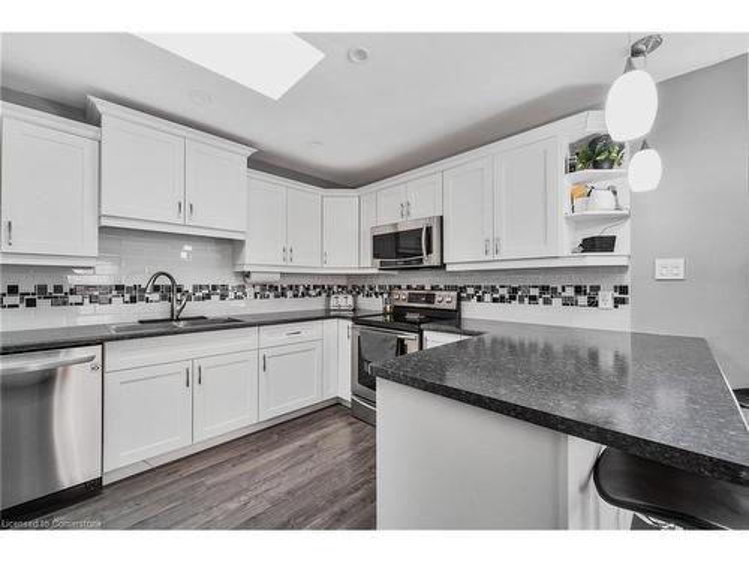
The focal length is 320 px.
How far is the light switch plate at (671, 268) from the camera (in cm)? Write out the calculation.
Edge pixels: (654, 269), (685, 269)
Actual span ≈ 17.7 cm
Apparent span = 685 - 654 = 31 px
Distance = focal length × actual span / apparent span = 320 × 17.7 / 31 = 182.7 cm
